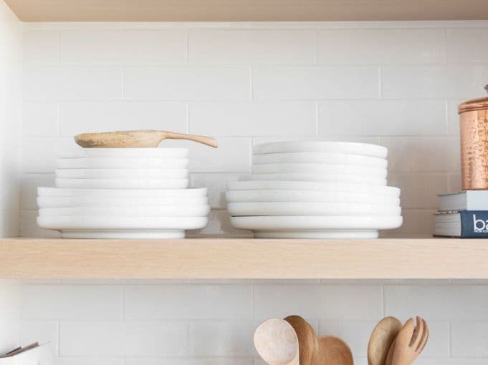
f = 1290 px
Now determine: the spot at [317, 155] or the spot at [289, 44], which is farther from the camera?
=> The spot at [289, 44].
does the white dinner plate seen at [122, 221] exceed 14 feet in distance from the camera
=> No.
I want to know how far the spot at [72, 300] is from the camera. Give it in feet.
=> About 7.3 feet.
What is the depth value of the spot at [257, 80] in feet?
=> About 7.4 feet.
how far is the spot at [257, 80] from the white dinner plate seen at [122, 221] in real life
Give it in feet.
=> About 1.5 feet.
